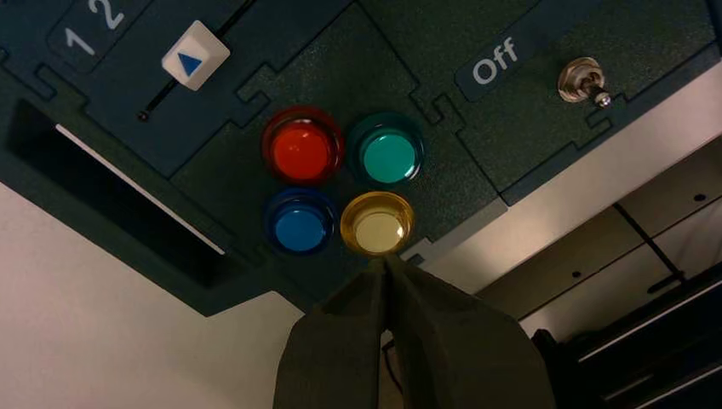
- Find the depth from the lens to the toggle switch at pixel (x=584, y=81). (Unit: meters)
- 0.138m
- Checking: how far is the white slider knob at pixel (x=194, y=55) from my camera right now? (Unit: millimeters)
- 115mm
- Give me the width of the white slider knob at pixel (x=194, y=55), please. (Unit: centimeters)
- 1.9cm
